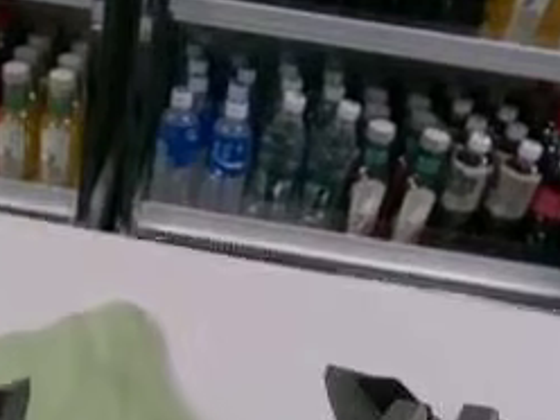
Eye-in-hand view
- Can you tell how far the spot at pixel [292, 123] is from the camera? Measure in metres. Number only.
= 1.116
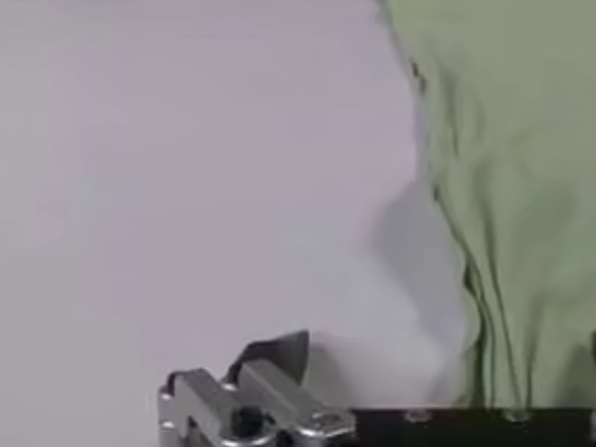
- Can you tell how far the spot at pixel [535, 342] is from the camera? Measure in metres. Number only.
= 0.253
